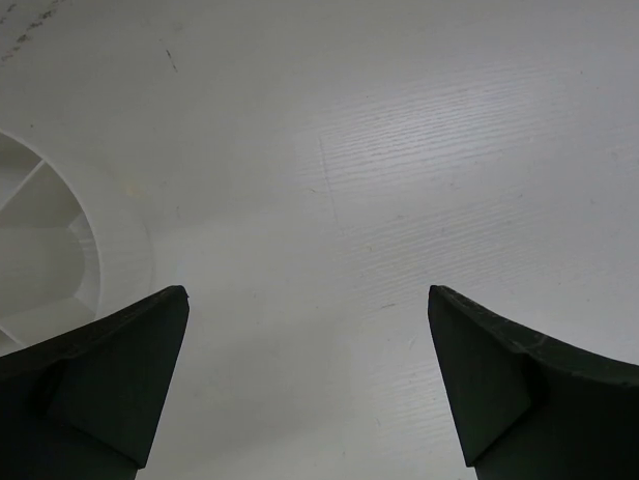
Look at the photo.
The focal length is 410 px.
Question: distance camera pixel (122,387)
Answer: Roughly 10.2 centimeters

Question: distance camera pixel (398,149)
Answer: Roughly 29.2 centimeters

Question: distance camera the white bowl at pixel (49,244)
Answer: Roughly 22.7 centimeters

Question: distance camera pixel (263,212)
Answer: Roughly 28.7 centimeters

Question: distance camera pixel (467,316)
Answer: Roughly 11.0 centimeters

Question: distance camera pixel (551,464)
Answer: Roughly 7.2 centimeters

